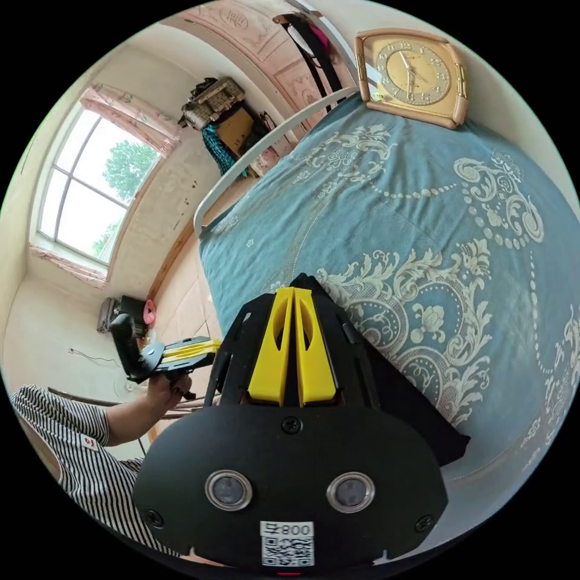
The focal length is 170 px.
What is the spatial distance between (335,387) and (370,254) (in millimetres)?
240

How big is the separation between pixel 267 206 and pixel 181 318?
1866 mm

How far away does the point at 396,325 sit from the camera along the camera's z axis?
0.20 meters

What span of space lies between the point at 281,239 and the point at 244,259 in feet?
0.35

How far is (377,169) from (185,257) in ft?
8.67

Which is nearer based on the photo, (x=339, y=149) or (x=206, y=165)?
(x=339, y=149)

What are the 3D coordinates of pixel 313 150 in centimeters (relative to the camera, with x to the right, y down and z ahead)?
(6.4, -44.3, 40.4)

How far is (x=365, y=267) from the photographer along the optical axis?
0.820ft

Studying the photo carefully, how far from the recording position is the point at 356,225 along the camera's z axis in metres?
0.28

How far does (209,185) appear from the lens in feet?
6.60

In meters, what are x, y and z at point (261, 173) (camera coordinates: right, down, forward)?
(-0.344, -1.339, 1.563)

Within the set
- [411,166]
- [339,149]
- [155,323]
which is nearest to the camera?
[411,166]

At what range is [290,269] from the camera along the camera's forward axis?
0.33m

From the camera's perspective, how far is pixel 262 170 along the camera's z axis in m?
1.53

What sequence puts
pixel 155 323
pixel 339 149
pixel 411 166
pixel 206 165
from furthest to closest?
pixel 155 323
pixel 206 165
pixel 339 149
pixel 411 166

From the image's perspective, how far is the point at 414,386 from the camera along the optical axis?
16.6 centimetres

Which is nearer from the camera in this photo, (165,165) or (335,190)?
(335,190)

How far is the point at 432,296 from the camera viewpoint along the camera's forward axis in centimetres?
18.6

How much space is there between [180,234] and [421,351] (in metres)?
3.13

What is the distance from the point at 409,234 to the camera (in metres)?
0.22

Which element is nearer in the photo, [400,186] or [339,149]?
[400,186]

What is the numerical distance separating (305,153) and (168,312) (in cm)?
252.7

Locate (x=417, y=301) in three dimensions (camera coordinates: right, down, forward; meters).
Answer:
(0.172, 0.007, 0.197)
